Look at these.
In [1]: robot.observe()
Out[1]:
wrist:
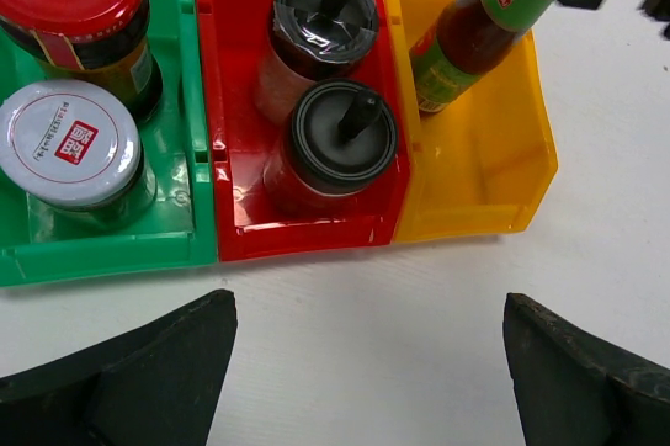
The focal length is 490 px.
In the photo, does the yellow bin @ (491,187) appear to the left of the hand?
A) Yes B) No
B
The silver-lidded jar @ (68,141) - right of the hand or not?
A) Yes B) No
B
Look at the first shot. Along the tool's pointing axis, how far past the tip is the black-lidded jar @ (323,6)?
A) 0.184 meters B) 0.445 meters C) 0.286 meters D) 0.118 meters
A
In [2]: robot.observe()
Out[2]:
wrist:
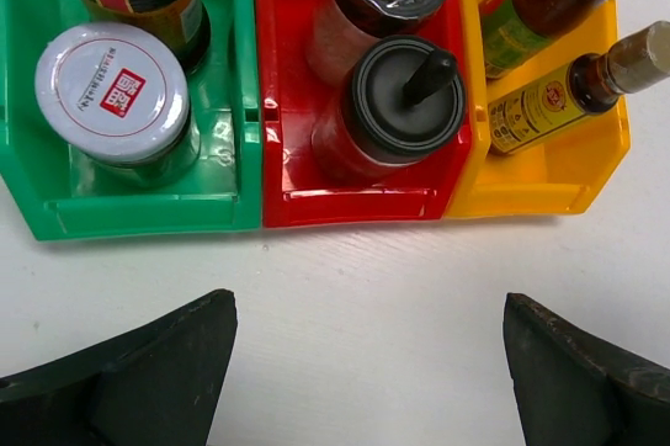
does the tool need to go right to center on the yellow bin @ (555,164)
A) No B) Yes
B
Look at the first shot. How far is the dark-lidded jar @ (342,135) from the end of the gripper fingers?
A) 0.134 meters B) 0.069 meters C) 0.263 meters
A
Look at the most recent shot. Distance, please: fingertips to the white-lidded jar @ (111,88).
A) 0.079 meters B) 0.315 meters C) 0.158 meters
C
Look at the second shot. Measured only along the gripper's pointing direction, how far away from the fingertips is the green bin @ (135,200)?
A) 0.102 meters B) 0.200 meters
A
